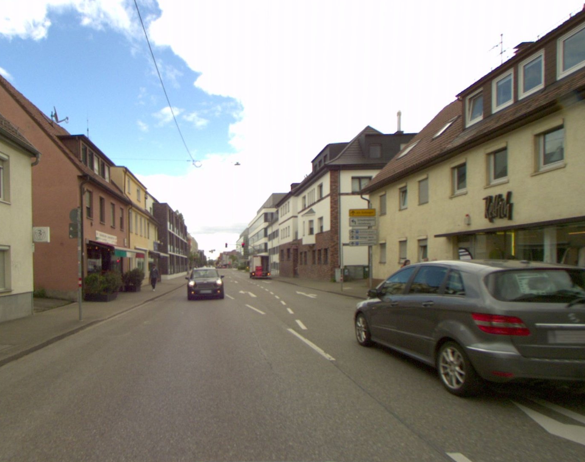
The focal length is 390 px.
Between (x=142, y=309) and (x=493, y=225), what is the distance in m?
13.1

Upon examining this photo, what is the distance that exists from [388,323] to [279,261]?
192 ft

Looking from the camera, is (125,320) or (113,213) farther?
(113,213)

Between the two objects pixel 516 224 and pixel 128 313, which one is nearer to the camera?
pixel 128 313

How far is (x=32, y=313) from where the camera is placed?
428 inches

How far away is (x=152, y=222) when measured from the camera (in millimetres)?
33136

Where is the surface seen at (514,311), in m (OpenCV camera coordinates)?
(2.00, 0.79, 4.21)

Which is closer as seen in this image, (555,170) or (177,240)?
(555,170)

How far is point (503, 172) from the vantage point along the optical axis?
16694mm

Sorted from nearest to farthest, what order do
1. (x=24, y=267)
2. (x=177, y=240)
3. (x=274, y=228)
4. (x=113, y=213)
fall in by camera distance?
(x=24, y=267)
(x=113, y=213)
(x=177, y=240)
(x=274, y=228)

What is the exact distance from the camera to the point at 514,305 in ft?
13.9

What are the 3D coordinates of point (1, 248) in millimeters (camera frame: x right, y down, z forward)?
(-7902, 409, 8979)

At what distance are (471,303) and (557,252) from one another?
12.7 meters

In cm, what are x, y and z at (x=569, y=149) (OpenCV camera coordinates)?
(711, -209, 1286)

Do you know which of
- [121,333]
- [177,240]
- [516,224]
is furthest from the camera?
[177,240]

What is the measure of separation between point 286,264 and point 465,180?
33082 millimetres

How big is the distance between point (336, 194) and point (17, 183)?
25613mm

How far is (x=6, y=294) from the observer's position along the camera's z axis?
30.0 feet

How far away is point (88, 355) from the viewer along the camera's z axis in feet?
21.8

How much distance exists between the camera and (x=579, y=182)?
491 inches

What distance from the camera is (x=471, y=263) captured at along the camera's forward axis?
623 inches

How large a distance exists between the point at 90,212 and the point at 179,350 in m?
12.6

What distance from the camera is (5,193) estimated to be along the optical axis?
9510 millimetres
